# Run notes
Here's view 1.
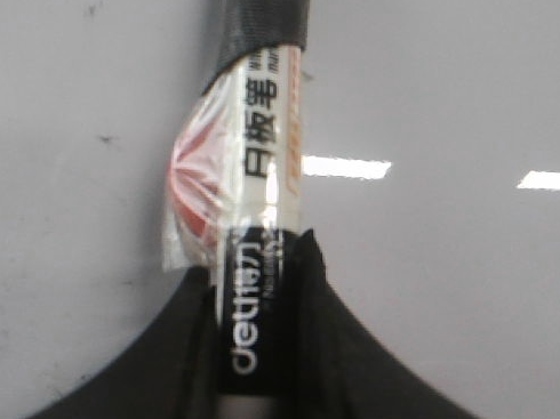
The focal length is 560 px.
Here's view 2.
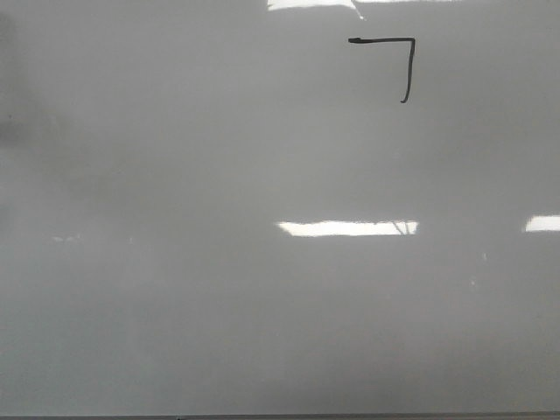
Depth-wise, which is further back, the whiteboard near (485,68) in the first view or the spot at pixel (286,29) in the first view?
whiteboard near (485,68) in the first view

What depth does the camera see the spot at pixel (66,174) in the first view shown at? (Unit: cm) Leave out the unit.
13.6

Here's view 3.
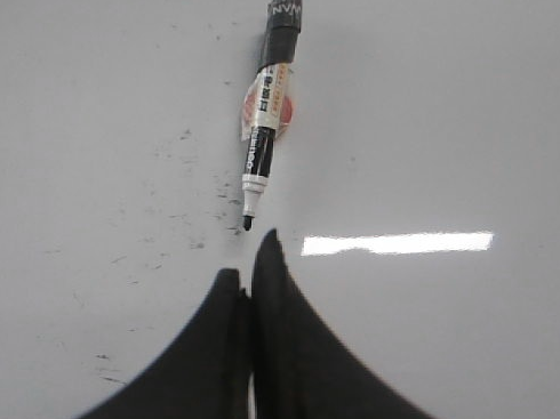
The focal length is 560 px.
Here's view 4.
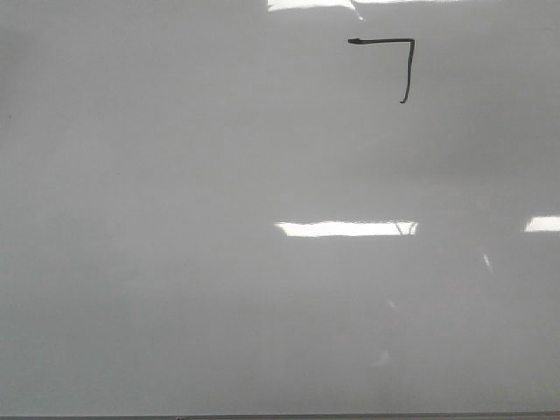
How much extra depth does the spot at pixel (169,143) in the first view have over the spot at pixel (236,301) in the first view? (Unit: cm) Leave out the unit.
3.5

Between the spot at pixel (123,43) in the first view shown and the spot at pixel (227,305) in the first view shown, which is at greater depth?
spot at pixel (123,43) in the first view shown

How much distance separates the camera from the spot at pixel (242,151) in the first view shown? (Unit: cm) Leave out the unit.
11.3

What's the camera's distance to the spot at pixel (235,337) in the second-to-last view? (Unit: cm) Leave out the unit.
10.0

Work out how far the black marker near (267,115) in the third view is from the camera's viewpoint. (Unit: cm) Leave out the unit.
31.6

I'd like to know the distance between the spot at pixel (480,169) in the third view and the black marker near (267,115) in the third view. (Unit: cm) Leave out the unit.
13.3

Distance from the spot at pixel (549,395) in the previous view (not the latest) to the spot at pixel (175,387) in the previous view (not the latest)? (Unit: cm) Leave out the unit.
30.6

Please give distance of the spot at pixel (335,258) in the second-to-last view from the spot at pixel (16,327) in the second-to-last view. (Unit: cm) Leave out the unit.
18.9

